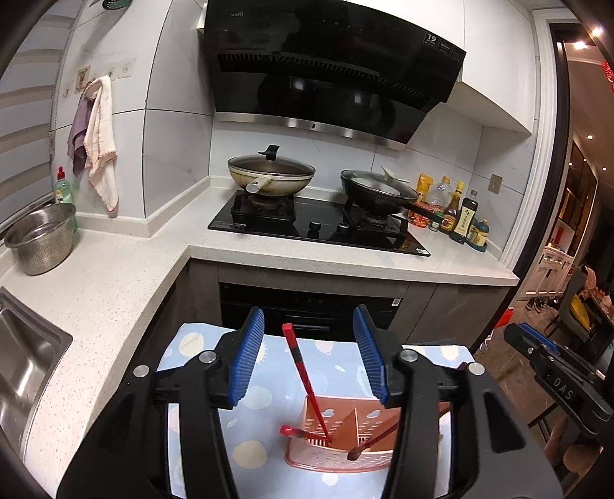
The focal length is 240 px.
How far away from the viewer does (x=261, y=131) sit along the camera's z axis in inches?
38.71

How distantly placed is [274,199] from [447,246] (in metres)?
0.758

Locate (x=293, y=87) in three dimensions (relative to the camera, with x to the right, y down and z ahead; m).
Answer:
(-0.054, -0.638, 0.775)

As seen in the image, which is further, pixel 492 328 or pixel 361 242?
pixel 492 328

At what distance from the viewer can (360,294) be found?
712 millimetres

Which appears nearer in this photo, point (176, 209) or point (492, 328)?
point (176, 209)

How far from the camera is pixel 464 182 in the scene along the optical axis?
1.142m

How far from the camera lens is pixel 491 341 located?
57.77 inches

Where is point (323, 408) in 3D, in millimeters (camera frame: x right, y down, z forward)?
(18, 178, 220)

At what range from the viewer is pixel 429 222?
1060mm

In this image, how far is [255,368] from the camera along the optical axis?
362 mm

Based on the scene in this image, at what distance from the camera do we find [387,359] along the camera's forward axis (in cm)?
7.6

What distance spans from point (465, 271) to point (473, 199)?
425 mm

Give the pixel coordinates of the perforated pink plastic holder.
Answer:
(368,465)

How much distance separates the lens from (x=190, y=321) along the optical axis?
2.174ft

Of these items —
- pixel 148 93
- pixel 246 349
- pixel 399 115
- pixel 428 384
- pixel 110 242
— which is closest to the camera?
pixel 428 384

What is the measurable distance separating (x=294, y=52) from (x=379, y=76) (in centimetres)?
29.7

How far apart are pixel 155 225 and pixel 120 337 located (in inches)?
15.66
